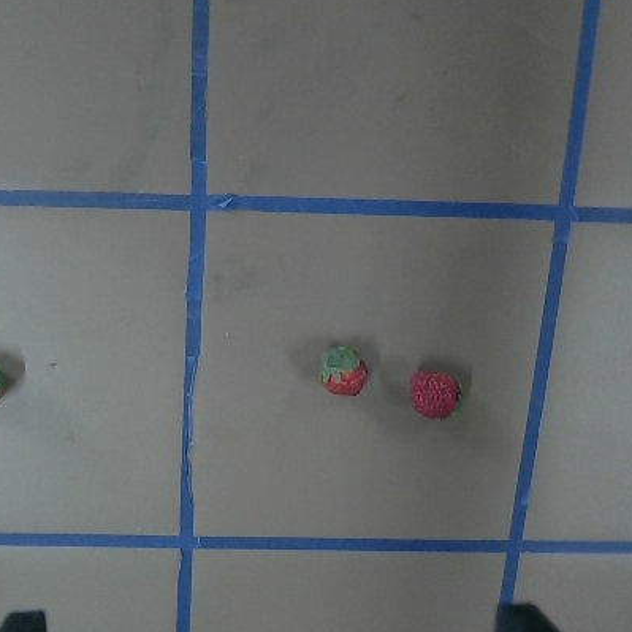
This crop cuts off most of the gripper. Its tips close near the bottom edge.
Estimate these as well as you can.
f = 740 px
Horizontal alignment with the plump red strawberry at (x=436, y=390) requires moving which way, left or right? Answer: Right.
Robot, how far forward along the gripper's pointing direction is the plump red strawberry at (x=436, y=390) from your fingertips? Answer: 31.9cm.
